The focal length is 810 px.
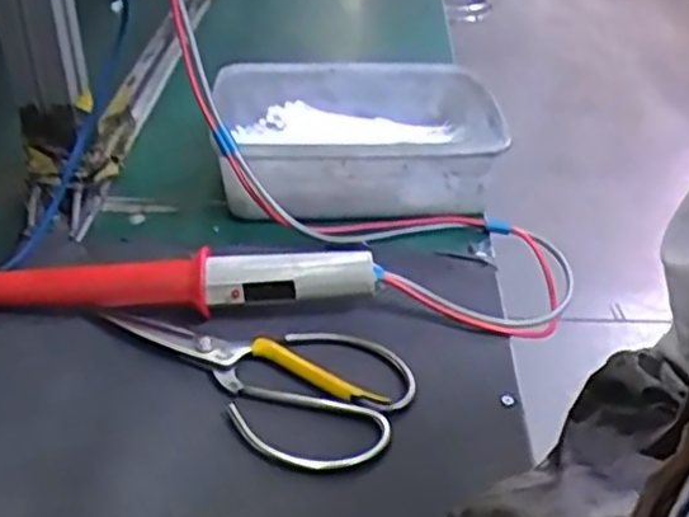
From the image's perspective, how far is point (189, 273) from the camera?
0.507 metres

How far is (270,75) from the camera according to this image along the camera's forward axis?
695 millimetres

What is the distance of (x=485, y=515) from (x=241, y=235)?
0.352 meters

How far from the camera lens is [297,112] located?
2.323 feet

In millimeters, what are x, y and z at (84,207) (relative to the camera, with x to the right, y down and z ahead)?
(-190, -37, 608)

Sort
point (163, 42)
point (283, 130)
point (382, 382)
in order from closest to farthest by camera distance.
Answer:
point (382, 382)
point (283, 130)
point (163, 42)

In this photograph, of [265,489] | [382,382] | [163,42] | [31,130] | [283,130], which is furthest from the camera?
[163,42]

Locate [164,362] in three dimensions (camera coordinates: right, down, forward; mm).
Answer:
(-106, 61, 487)

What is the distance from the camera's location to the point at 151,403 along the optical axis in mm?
462

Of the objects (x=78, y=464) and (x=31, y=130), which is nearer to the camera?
(x=78, y=464)

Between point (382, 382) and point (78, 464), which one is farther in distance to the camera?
point (382, 382)

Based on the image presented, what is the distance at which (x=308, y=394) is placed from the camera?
0.463 metres

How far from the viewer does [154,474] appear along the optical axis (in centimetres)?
42.5

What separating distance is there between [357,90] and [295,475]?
0.385 m

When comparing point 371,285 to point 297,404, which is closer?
point 297,404

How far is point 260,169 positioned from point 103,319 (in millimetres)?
151

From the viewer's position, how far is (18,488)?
0.416 meters

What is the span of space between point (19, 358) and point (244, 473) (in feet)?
0.523

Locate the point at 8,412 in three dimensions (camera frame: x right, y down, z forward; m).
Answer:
(-0.184, 0.084, 0.456)

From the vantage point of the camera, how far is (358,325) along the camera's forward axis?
0.511 m

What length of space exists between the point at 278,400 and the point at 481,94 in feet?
1.082

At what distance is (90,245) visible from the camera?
1.917ft

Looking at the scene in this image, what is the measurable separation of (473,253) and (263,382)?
0.201 m
